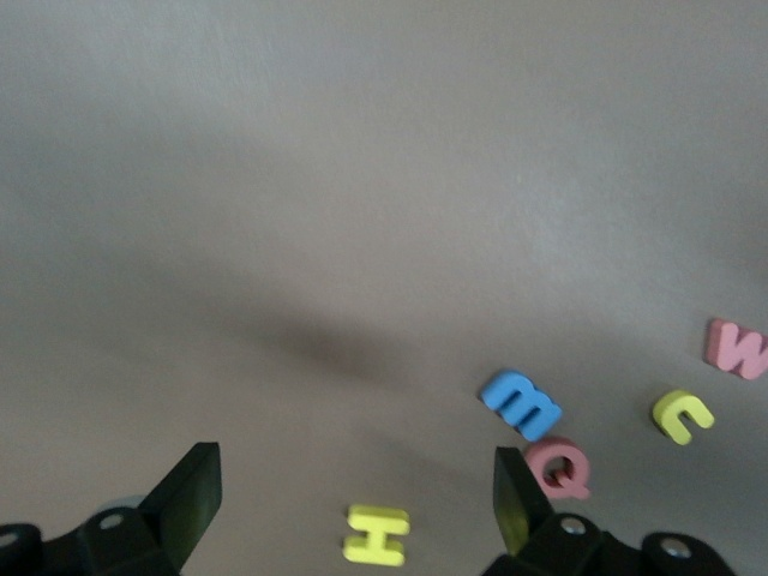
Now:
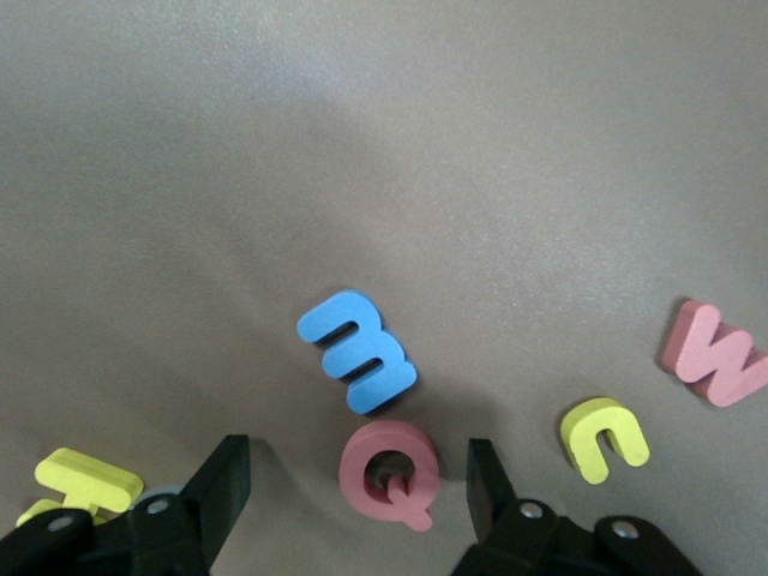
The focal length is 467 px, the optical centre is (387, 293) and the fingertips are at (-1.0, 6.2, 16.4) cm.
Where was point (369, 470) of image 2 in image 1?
[542, 471]
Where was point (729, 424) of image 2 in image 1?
[758, 388]
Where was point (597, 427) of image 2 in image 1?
[677, 411]
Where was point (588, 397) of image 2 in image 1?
[665, 392]
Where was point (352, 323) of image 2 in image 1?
[516, 391]
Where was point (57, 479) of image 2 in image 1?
[361, 523]
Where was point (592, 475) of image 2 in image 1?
[680, 439]
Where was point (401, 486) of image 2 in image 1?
[565, 475]
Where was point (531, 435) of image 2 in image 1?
[635, 424]
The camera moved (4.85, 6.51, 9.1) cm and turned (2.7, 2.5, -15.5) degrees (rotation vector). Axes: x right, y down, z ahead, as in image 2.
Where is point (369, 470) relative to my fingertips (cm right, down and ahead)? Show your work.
Match in image 1: (542, 471)
Lens distortion: small
With the camera's turn undone = (542, 471) rotated by (-2.7, -2.5, 15.5) degrees = (467, 527)
Disparity in x = 467 − 369 = 98 px
Pixels from centre = 467 − 387 = 80 px
Depth = (focal length × move right − pixels from centre × move ahead) ÷ disparity = (467 × 4.85 − 80 × 9.1) ÷ 98 = (2264.95 − 728) ÷ 98 = 1536.95 ÷ 98 = 15.7 cm
Right of the camera = (x − centre x) × depth ÷ focal length = (369 − 387) × 15.7 ÷ 467 = -0.6 cm
Down from the camera = (y − centre y) × depth ÷ focal length = (470 − 293) × 15.7 ÷ 467 = 6.0 cm
From the fingertips = (right, down, depth) − fingertips = (-0.6, 6.0, 15.7) − (-1.0, 6.2, 16.4) = (0.4, -0.2, -0.7) cm
Is that point where the fingertips would close? yes
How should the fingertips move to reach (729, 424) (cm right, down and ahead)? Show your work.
Match in image 1: (758, 388)
Lens distortion: small
With the camera's turn undone = (758, 388) rotated by (-2.7, -2.5, 15.5) degrees = (691, 499)
Disparity in y = 499 − 424 = 75 px
Pixels from centre = 499 − 293 = 206 px
Depth = (focal length × move down − pixels from centre × move ahead) ÷ disparity = (467 × 6.51 − 206 × 9.1) ÷ 75 = (3040.17 − 1874.6) ÷ 75 = 1165.57 ÷ 75 = 15.5 cm
Right of the camera ≈ 11.5 cm
Down from the camera ≈ 4.4 cm
From the fingertips = (right, down, depth) − fingertips = (11.5, 4.4, 15.5) − (-1.0, 6.2, 16.4) = (12.5, -1.8, -0.9) cm
Is that point where the fingertips would close? no
